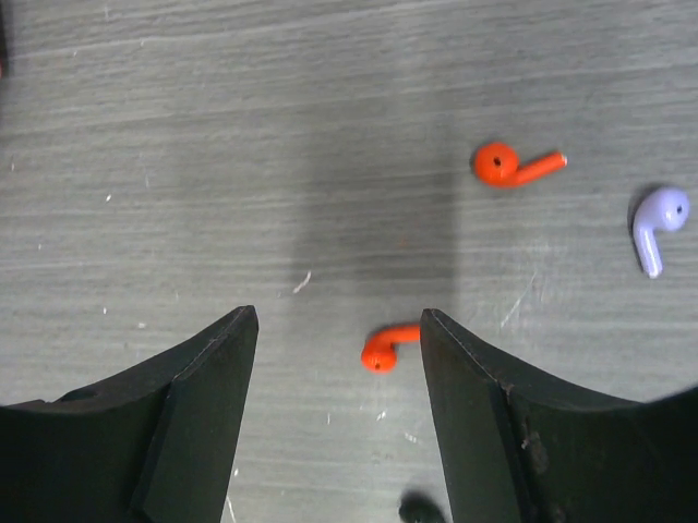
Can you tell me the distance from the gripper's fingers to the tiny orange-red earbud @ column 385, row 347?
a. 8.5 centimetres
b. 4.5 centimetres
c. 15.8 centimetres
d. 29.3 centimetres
b
